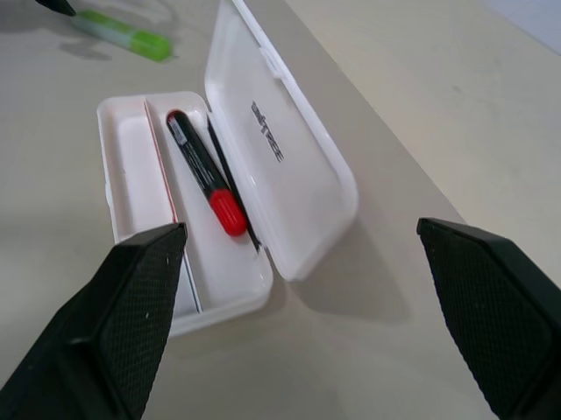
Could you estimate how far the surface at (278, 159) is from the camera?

8.6 inches

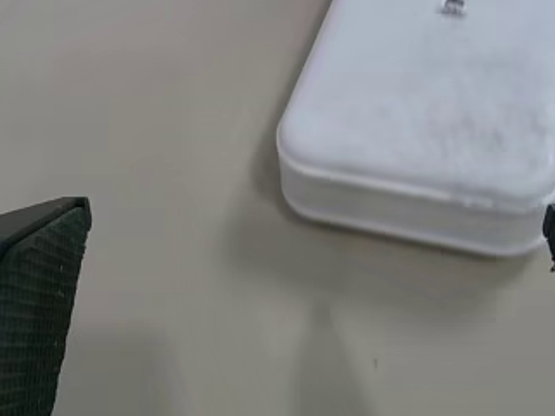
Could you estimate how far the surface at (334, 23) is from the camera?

8.7 inches

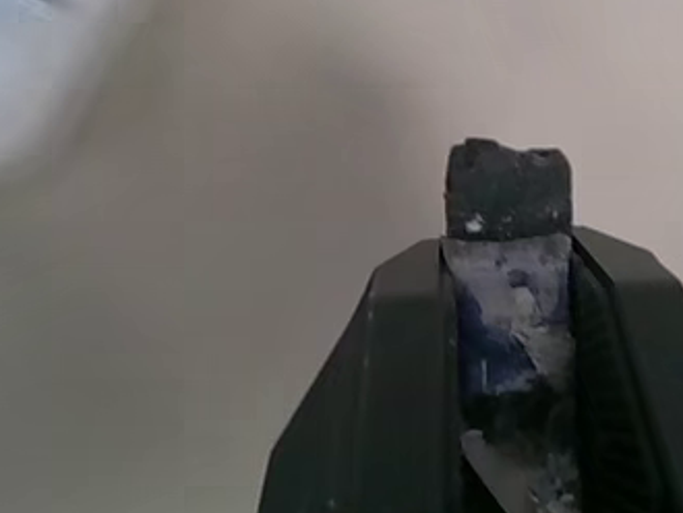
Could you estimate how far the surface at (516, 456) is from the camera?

3.2 inches

